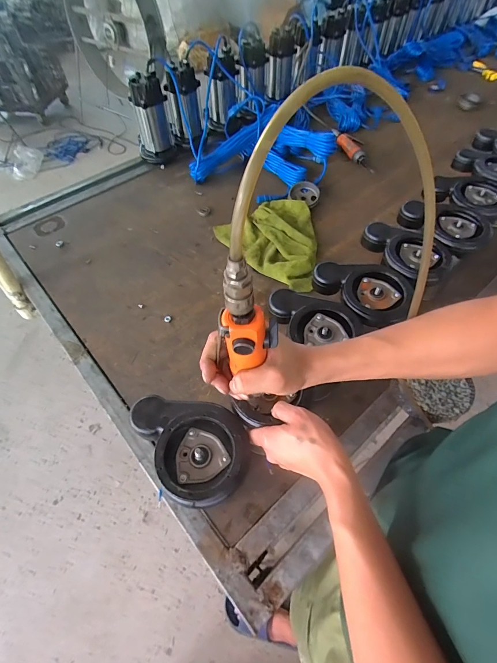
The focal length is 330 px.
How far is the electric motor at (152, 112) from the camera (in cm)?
105.4
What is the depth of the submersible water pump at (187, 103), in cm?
107.6
